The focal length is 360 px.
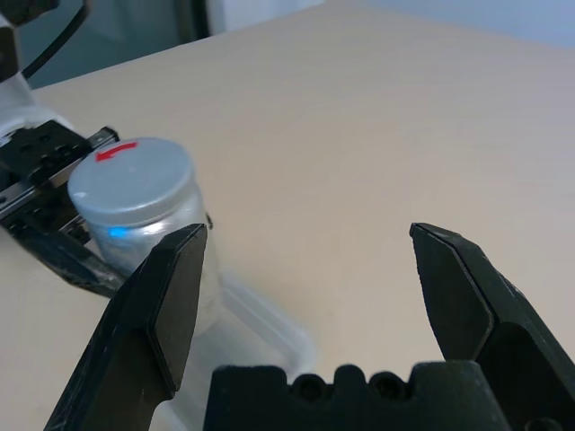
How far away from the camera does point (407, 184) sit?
45.7 centimetres

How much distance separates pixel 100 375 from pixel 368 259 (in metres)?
0.325

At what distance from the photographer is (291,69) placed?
0.748 meters

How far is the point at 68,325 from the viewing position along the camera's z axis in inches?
12.20

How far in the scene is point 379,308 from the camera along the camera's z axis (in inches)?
12.73

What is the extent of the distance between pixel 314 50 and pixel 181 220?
0.797m

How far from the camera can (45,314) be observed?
1.042 ft

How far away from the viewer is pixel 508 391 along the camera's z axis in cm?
7.6

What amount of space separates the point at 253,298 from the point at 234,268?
0.043 m

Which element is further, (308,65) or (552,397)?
(308,65)

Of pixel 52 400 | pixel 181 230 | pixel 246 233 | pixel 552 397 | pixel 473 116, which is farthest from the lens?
pixel 473 116

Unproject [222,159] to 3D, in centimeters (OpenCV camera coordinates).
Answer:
(-8.5, -7.9, 50.2)

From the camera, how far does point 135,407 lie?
0.075m

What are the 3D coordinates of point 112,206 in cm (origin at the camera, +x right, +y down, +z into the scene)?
(-6.8, -0.3, 14.1)

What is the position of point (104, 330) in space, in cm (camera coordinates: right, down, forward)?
(-3.8, 2.5, 7.5)

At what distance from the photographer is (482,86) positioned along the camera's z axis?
67.5 cm

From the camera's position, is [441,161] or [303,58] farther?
[303,58]

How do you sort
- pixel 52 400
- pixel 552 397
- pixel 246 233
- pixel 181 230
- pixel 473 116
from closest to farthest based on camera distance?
pixel 552 397
pixel 181 230
pixel 52 400
pixel 246 233
pixel 473 116

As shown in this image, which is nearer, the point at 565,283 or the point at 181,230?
the point at 181,230

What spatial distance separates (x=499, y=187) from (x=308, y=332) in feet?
1.076

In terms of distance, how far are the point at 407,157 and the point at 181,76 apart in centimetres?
49.8

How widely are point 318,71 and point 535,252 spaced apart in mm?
540

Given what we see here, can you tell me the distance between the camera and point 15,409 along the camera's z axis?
259 mm
